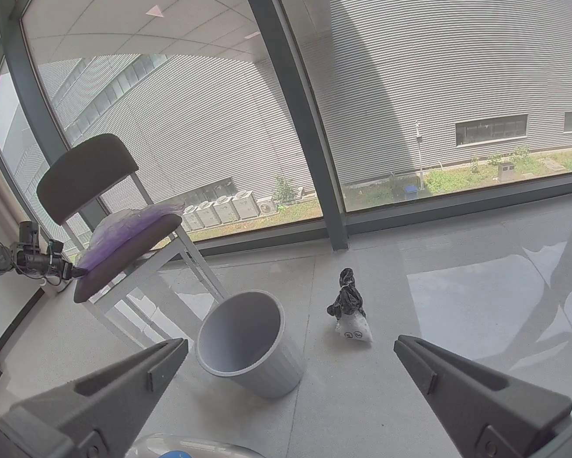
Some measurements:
Prompt: Need depth of the surface at [272, 120] from the camera. Answer in cm.
Response: 81

Prompt: How far back is the surface at [225, 181] relative to the surface at [431, 47], as seen by the camera in cm?
Response: 48

Prompt: How much deeper does the surface at [382, 135] sit in the image than the surface at [314, 24] in cm?
Response: 18

